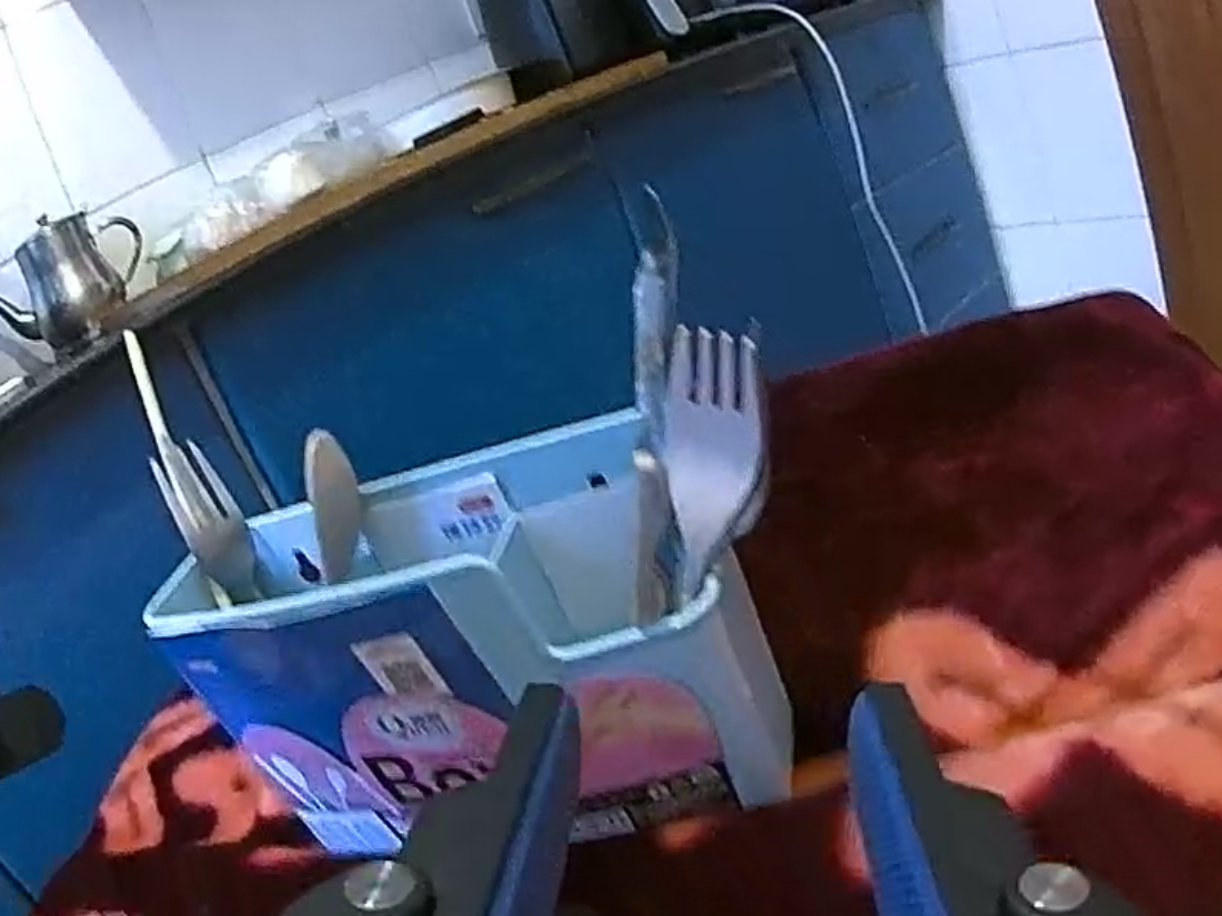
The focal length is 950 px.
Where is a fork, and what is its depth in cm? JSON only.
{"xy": [718, 384], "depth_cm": 24.5}
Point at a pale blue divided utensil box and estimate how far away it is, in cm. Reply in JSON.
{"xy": [368, 690], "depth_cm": 25.1}
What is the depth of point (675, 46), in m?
1.206
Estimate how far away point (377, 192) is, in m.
0.749
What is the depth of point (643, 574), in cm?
25.5
